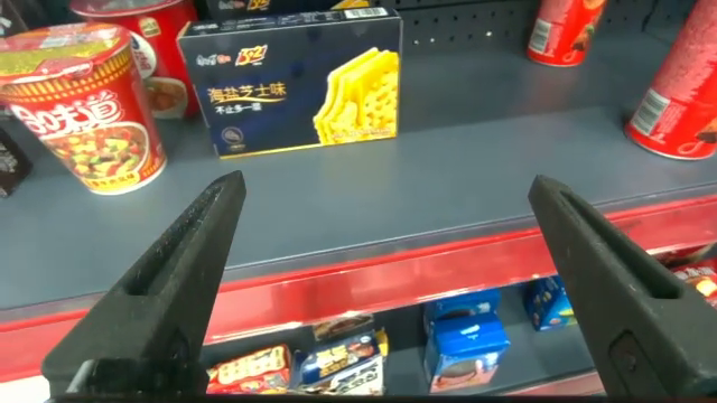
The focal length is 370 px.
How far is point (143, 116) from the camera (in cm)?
27.3
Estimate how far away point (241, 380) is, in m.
0.498
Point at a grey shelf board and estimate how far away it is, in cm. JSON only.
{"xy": [509, 119], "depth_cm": 35.9}
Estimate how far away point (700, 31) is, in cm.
26.4
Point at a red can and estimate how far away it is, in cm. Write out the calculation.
Location: (568, 17)
Opposite edges: (537, 20), (591, 37)
Span in the image = √((591 − 537)² + (37 − 20)²) = 57 px
Real span ≈ 6.3 cm
Distance = focal length × real span / span in the image = 370 × 6.3 / 57 = 40.9 cm
